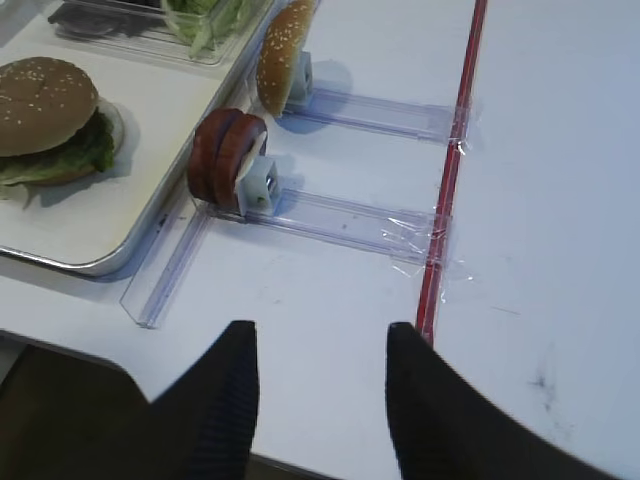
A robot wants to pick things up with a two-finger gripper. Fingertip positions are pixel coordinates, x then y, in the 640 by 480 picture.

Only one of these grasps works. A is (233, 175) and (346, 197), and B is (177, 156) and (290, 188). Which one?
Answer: B

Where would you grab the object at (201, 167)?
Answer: [[169, 177], [288, 154]]

